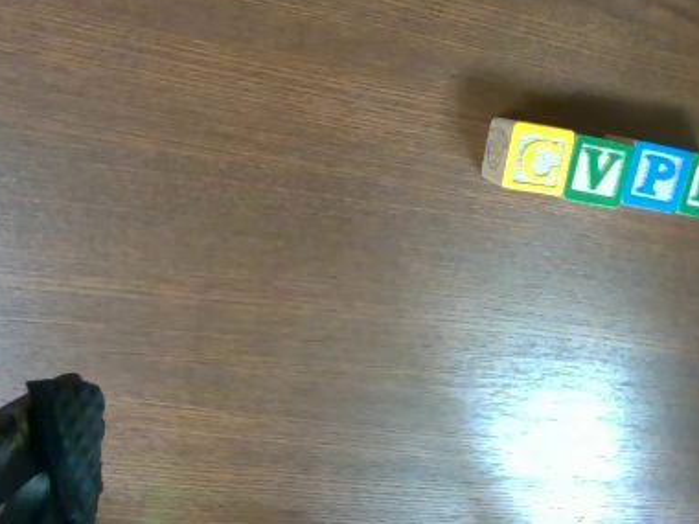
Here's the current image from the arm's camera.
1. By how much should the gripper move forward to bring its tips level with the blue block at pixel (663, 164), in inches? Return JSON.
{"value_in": 7.2}
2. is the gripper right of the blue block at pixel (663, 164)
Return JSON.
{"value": false}
